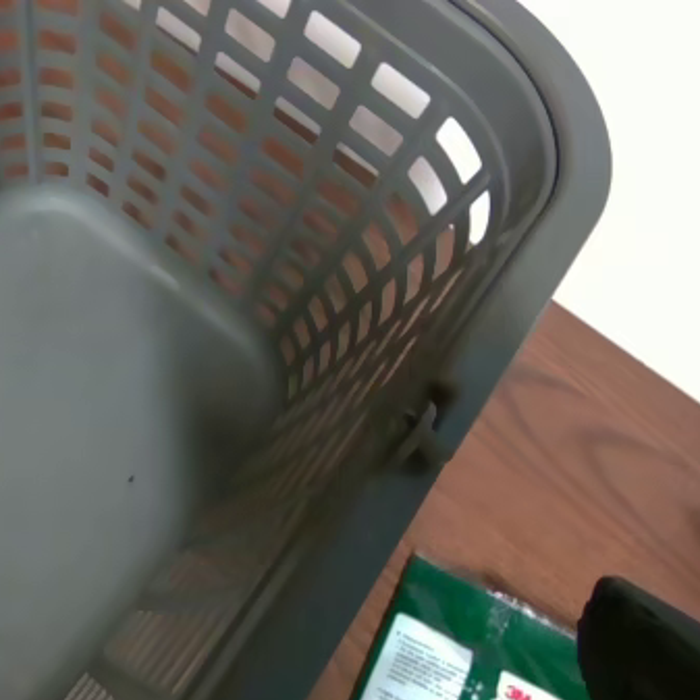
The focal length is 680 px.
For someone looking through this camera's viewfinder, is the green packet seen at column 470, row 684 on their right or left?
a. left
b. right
b.

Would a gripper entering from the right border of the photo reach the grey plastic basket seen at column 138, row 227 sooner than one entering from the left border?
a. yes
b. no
b.

